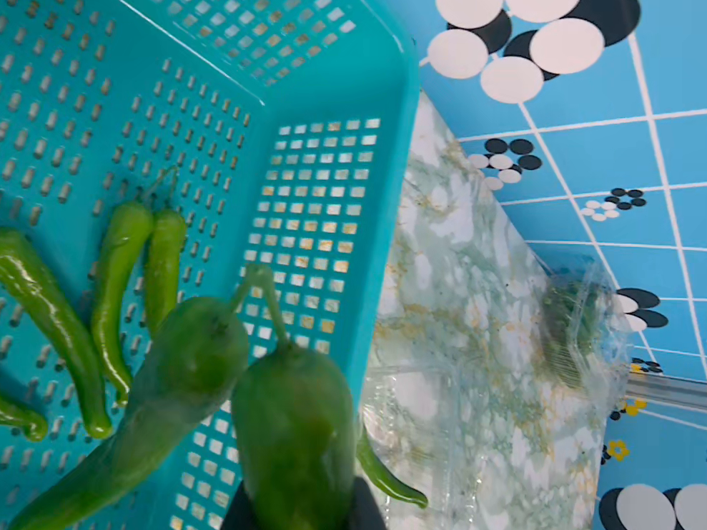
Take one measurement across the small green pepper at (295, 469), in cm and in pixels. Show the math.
Real span ≈ 1.9 cm
Edge pixels: (243, 476), (355, 462)
Span in the image = √((355 − 243)² + (476 − 462)²) = 113 px
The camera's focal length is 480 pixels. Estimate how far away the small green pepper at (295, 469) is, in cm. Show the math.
Depth = focal length × real span ÷ span in the image = 480 × 1.9 ÷ 113 = 8.1 cm
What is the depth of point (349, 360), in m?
0.25
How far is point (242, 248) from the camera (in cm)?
33.4
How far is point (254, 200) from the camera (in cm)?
34.1
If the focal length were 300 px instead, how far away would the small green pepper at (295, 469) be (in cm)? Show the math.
Depth = focal length × real span ÷ span in the image = 300 × 1.9 ÷ 113 = 5.0 cm
